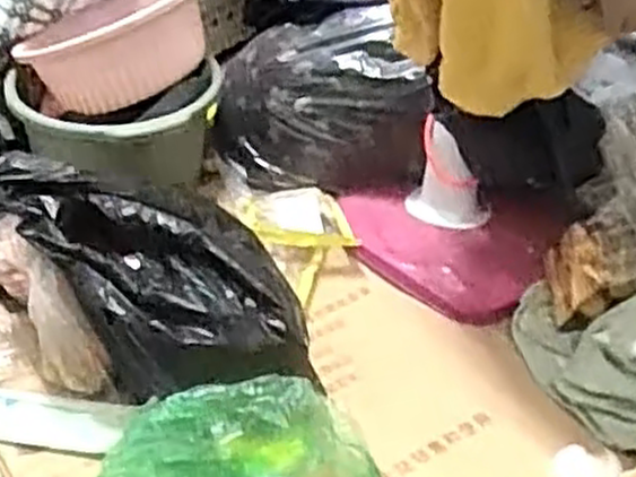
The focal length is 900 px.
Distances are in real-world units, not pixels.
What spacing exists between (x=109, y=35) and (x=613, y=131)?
2.496 ft

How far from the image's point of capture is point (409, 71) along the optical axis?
4.839 feet

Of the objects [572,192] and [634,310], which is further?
[572,192]

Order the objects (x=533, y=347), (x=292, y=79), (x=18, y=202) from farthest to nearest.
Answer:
(x=292, y=79)
(x=533, y=347)
(x=18, y=202)

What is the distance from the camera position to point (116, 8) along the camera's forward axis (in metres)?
1.613

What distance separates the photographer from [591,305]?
134.5 cm

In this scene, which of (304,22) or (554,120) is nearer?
(554,120)

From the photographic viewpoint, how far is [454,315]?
1459mm

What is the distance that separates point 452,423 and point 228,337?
35.1cm

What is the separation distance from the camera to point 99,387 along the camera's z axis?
1.223 meters

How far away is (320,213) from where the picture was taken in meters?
1.540

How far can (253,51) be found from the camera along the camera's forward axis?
5.551ft

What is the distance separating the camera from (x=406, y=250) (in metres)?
1.626

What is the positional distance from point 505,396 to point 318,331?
289 millimetres

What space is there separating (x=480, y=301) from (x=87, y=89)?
2.415 feet

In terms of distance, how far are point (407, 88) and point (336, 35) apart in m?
0.167

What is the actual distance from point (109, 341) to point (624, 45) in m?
0.867

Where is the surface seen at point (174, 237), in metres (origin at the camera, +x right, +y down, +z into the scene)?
(-0.199, 0.000, 1.239)

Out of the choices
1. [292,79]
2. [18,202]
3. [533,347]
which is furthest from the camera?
[292,79]

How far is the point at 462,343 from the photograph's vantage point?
1436 mm

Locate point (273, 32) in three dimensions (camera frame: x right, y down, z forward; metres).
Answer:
(-0.081, -0.383, 1.658)

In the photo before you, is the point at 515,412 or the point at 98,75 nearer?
the point at 515,412

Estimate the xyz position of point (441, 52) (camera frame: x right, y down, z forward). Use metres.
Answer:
(0.164, -0.251, 1.234)
